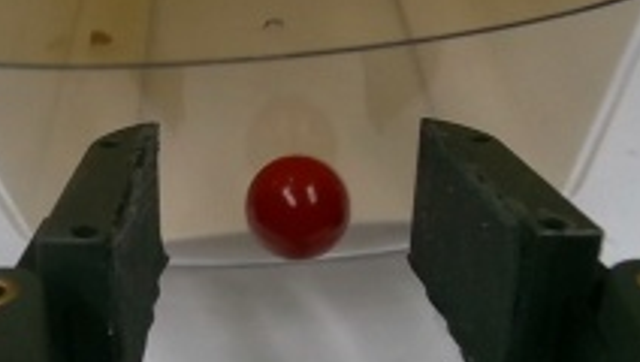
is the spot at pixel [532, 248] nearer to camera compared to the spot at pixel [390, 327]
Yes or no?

yes

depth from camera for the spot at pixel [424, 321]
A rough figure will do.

approximately 159 mm

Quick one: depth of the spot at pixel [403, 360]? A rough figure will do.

approximately 153 mm

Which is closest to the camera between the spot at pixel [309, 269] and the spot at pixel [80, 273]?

the spot at pixel [80, 273]

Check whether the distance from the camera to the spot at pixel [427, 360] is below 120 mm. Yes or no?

no

